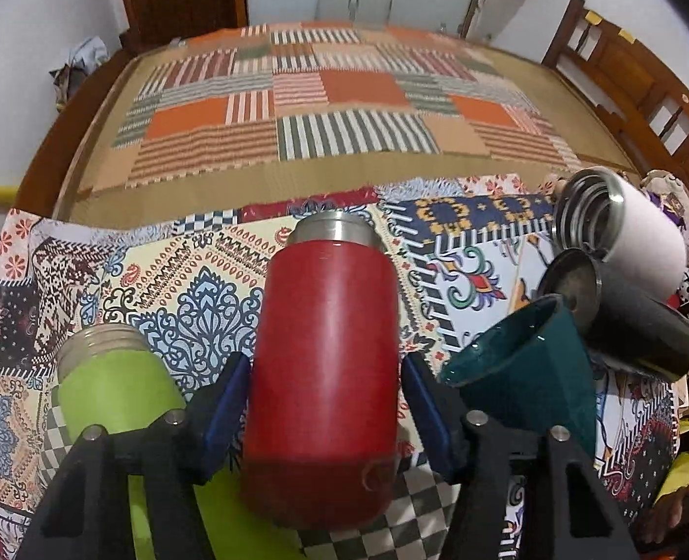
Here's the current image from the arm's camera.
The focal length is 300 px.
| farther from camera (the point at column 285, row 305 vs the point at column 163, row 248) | point at column 163, row 248 |
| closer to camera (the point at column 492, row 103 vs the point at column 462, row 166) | point at column 462, row 166 |
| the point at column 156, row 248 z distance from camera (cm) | 17.5 |
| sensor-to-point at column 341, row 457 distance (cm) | 8.3 |
